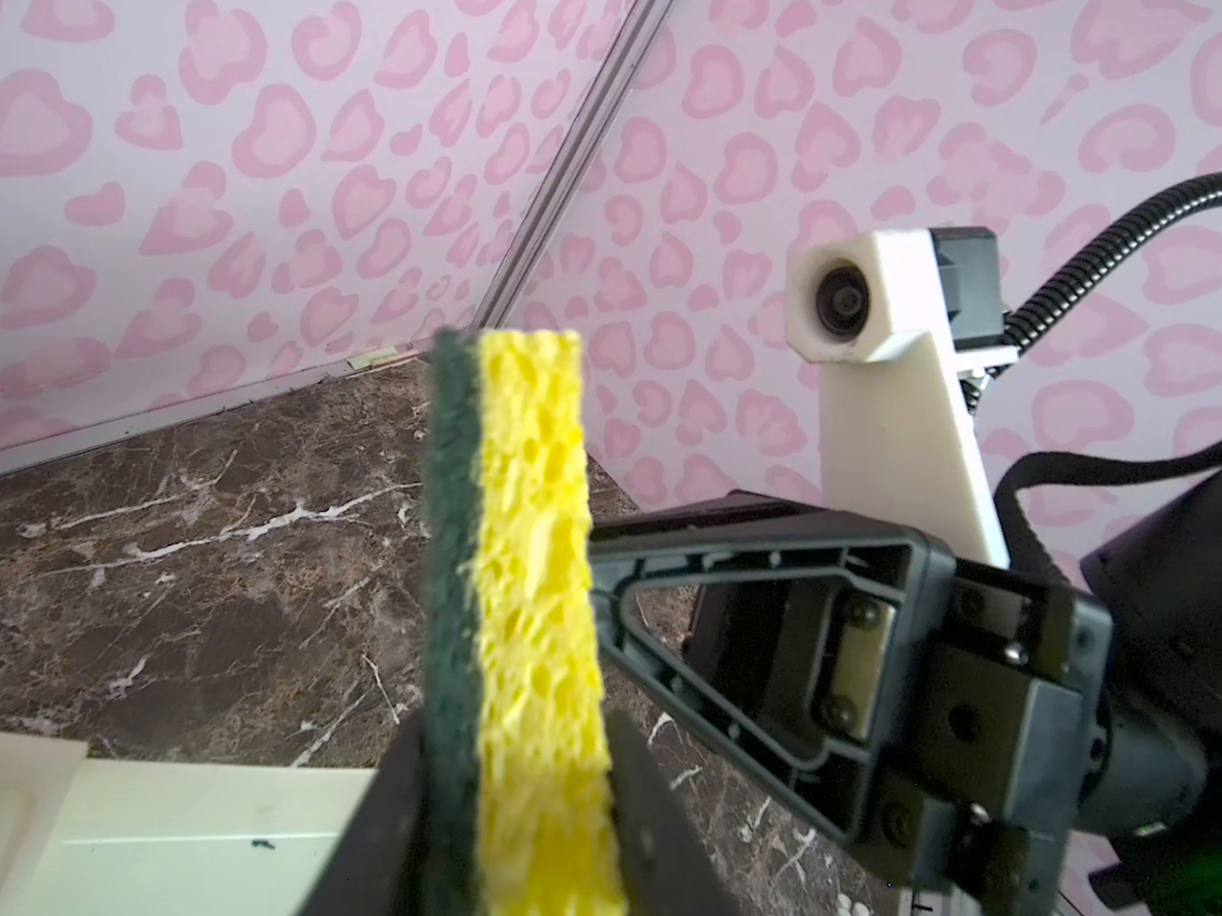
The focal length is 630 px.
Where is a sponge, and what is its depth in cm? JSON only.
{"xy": [522, 880], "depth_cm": 6.2}
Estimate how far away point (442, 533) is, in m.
0.077
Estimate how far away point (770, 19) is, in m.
0.648
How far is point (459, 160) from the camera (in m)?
0.660
